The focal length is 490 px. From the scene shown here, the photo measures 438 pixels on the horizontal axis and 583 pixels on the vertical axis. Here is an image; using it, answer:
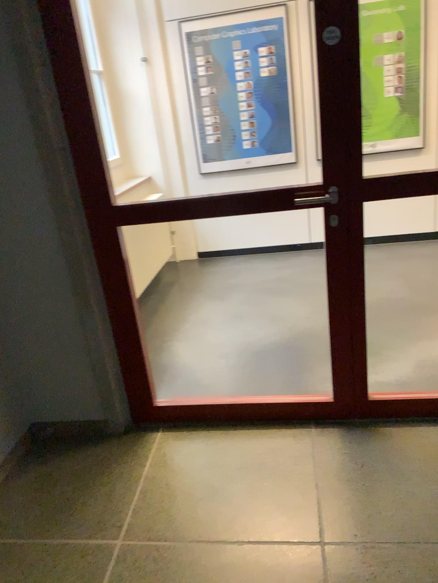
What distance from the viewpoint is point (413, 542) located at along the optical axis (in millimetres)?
1605

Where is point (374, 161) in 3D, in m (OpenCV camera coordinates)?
(1.37, -1.08, 4.27)

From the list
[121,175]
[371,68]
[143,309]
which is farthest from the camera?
[121,175]

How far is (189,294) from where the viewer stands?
3998mm

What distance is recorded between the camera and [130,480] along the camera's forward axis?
6.70 ft

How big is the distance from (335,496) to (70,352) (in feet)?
4.25

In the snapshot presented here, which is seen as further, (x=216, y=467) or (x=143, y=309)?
(x=143, y=309)

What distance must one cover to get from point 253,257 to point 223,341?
1.68 meters

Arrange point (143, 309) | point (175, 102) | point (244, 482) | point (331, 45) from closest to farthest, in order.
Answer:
point (331, 45) < point (244, 482) < point (143, 309) < point (175, 102)

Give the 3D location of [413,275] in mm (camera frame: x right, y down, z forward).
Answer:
(1520, -75, 3791)

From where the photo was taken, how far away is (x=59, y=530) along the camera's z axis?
184 cm

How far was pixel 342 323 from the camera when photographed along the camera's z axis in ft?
6.74

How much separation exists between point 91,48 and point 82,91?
2.77m

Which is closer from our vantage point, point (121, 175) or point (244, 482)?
point (244, 482)

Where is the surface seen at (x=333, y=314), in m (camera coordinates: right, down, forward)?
(0.48, 0.12, 2.04)

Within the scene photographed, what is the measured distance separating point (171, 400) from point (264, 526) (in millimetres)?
908

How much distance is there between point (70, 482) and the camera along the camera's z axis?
208 cm

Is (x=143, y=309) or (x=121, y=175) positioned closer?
(x=143, y=309)

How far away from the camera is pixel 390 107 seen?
415 centimetres

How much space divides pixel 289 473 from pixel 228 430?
407 millimetres

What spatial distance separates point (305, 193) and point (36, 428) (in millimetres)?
1719

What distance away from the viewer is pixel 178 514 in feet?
6.03

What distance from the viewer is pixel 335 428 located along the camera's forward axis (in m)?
2.21
